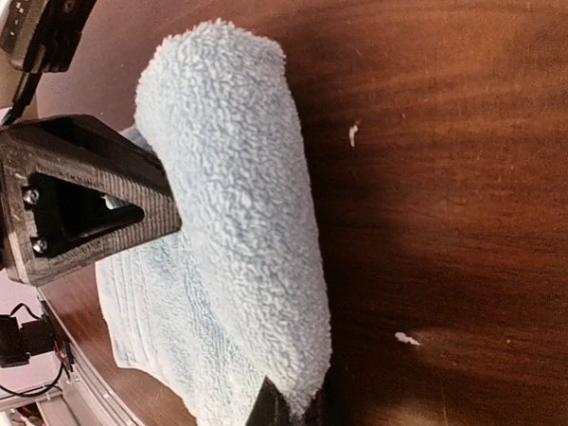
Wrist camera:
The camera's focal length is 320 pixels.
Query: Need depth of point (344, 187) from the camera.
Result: 0.103 metres
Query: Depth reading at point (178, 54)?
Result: 0.072 metres
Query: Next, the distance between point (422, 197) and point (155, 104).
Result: 0.080 metres
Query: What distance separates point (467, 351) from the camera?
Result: 0.081 metres
